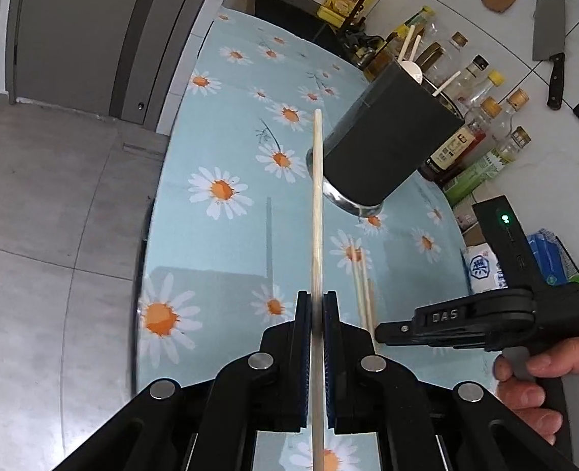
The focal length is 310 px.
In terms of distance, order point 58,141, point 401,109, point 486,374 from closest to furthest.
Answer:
point 401,109 < point 486,374 < point 58,141

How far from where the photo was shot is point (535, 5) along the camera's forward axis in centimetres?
38.9

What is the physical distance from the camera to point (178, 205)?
0.829ft

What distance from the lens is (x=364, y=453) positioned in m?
0.202

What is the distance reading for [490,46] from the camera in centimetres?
51.4

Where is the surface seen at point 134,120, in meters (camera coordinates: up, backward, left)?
(0.560, -1.354, 0.787)

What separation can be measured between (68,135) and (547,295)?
65.46 inches

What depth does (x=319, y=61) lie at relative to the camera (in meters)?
0.628

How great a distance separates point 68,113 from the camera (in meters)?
1.208

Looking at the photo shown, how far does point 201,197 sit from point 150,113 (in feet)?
4.422

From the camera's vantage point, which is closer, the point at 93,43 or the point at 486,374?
the point at 486,374

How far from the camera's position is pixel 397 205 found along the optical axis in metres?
0.433

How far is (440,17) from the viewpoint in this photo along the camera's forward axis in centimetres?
66.1

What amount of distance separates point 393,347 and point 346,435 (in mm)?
105

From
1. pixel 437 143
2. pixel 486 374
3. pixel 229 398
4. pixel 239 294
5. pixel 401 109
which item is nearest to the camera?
pixel 229 398

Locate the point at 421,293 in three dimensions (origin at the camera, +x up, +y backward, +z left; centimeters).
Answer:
(-7.1, -34.8, -15.6)

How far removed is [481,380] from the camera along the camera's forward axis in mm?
315

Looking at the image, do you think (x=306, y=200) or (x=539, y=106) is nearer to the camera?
(x=306, y=200)

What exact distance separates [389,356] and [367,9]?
121.8cm

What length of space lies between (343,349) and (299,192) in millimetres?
263

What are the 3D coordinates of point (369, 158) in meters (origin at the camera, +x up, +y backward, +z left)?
(0.082, -0.319, -0.085)

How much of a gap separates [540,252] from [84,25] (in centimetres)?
163.4

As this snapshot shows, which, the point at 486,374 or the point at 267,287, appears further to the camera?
the point at 486,374
